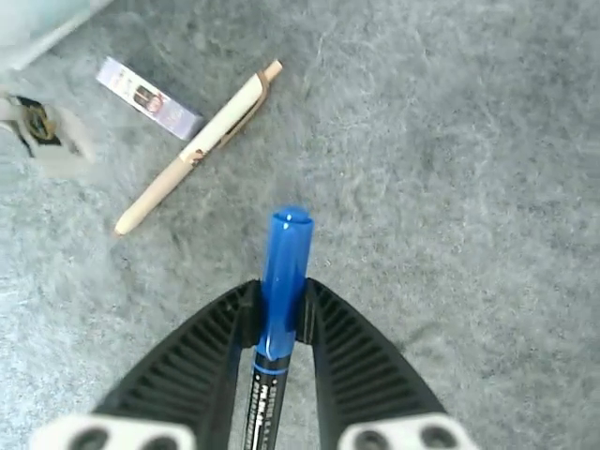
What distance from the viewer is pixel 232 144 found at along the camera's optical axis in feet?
0.842

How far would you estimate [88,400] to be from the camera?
28.9 centimetres

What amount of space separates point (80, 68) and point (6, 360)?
0.674 ft

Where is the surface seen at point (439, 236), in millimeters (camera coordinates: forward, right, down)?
(245, 76, 7)

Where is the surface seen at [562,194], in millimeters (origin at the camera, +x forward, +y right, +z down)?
(235, 140, -17)

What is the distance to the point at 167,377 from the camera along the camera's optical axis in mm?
92

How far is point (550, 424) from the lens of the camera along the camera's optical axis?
248mm

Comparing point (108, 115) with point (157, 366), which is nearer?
point (157, 366)

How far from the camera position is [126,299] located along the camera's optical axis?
0.278 metres

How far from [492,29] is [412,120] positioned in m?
0.063

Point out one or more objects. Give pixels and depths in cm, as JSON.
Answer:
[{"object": "blue marker", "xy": [283, 272], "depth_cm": 12.5}, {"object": "small lilac box", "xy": [148, 97], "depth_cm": 24.8}]

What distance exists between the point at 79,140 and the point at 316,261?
0.556 feet

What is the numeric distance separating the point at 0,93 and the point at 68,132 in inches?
2.17

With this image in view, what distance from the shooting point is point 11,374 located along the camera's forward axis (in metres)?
0.294

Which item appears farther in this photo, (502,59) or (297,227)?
(502,59)

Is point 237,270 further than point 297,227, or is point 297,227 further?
point 237,270

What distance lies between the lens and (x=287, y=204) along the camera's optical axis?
255 mm

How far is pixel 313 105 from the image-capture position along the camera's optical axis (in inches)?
9.76
